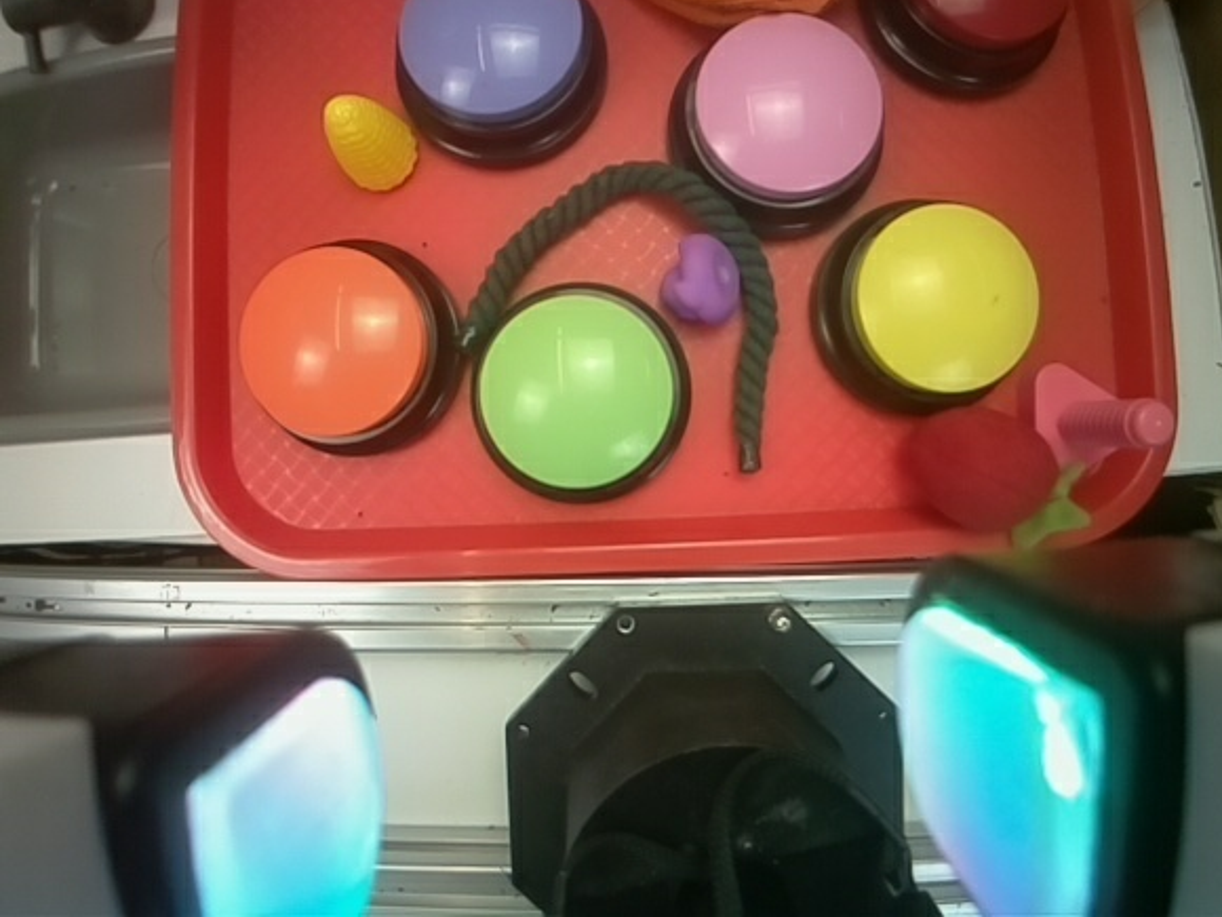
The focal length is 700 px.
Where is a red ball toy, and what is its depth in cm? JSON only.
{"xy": [980, 464], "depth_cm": 25.0}
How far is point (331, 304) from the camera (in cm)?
25.3
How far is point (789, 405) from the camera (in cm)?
28.8
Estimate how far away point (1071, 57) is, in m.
0.292
